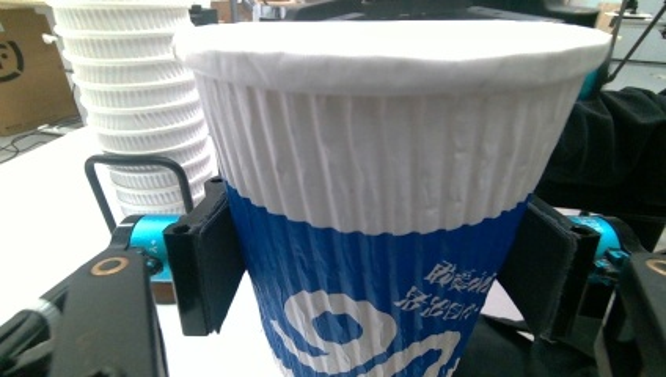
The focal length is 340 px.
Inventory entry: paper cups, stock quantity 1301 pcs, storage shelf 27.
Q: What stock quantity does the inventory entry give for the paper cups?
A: 1301 pcs
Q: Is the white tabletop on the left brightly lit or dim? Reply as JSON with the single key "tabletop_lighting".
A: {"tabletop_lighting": "bright"}
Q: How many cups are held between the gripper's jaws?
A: One cup is held between the jaws.
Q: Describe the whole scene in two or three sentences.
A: A gripper with black jaws and turquoise parts holds a ribbed paper cup that is white at the top and blue with white markings below. Behind it to the left, a stack of white ribbed cups stands on a white surface. Dark fabric and other equipment are visible in the background.
Q: Which object has the greater depth, the point at (x=170, y=189) or the cup at pixel (x=377, y=195)?
A: point at (x=170, y=189)
